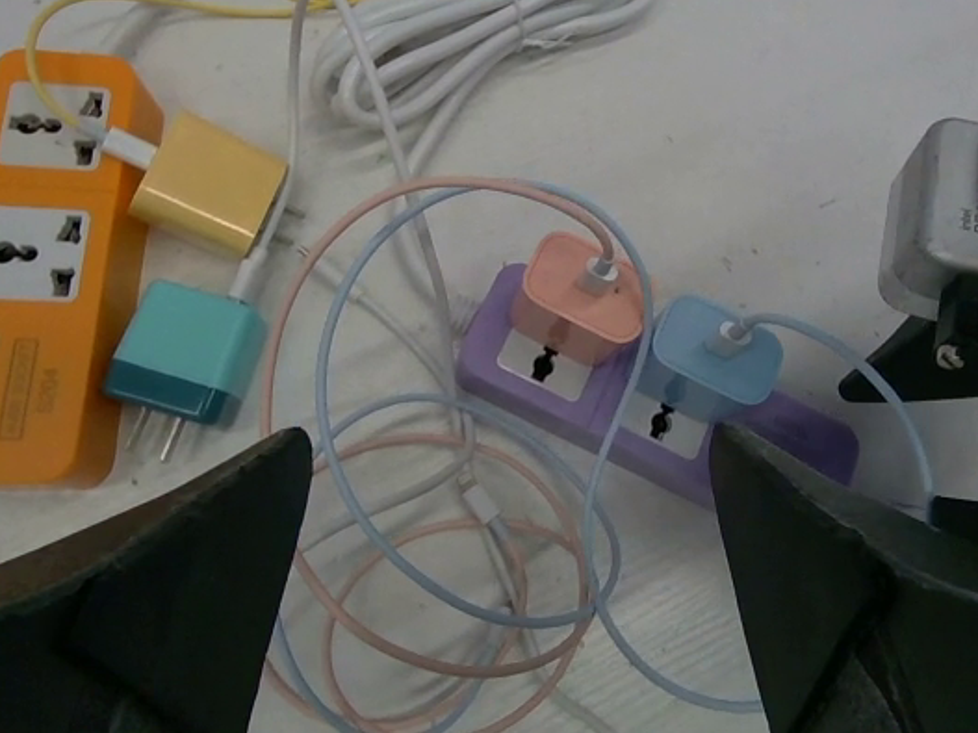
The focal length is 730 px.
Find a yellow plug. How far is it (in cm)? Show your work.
Pixel: (212, 184)
Edge pixels: (185, 237), (234, 137)
Size in pixels = √((234 − 185)² + (237 − 137)²) = 111 px
Physical size ≈ 4.1 cm
Distance from the camera = focal length × physical size / size in pixels = 730 × 4.1 / 111 = 27.0 cm
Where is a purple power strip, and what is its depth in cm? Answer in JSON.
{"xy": [823, 442], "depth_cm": 28.0}
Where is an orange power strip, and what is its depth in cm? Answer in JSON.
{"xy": [43, 284], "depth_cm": 24.4}
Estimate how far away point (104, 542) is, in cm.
8.9
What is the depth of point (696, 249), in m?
0.326
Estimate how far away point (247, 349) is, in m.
0.265
